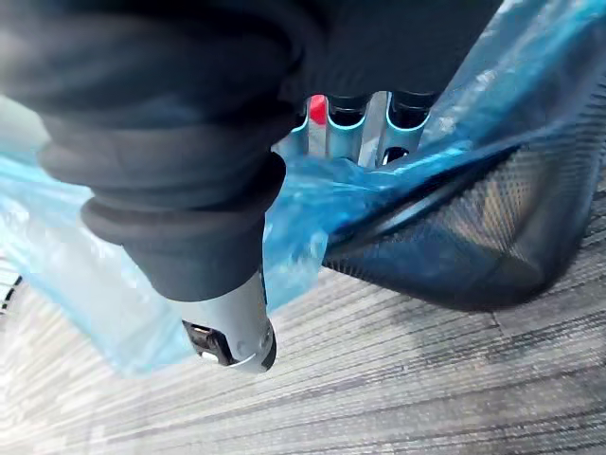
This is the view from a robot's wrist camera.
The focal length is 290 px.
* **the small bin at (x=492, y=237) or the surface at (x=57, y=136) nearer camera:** The surface at (x=57, y=136).
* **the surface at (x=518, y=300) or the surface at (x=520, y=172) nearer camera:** The surface at (x=520, y=172).
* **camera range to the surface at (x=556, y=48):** 12.6 centimeters.
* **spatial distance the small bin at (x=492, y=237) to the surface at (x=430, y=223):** 3.5 centimeters.
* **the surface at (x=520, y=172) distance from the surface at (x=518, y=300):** 11.4 centimeters.
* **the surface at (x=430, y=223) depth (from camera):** 15.5 centimeters.
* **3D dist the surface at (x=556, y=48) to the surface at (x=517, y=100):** 2.4 centimeters.
